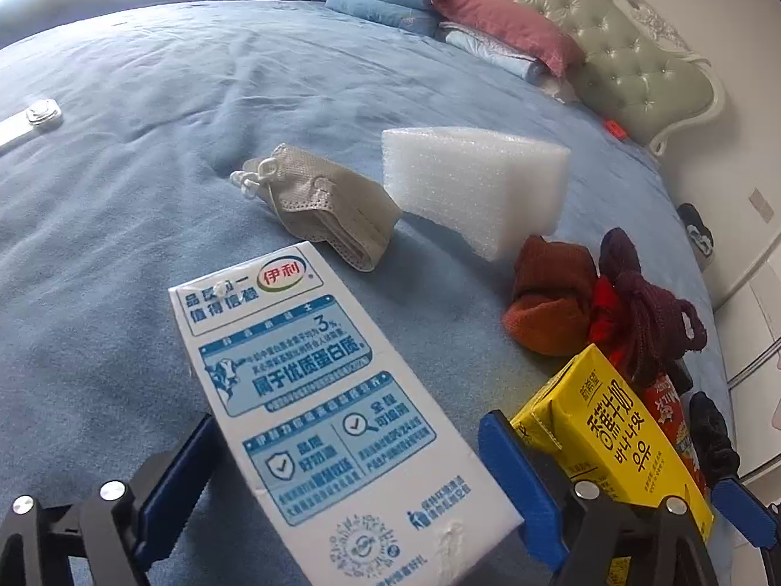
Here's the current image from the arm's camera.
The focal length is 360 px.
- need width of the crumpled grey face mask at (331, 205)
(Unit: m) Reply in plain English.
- Around 0.042 m across.
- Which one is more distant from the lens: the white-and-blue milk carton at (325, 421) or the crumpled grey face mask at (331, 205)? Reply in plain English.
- The crumpled grey face mask, it's more distant.
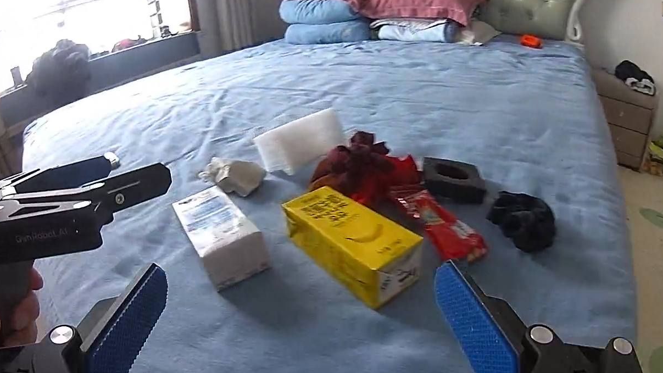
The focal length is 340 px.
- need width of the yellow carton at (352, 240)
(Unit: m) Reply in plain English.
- Around 0.061 m across.
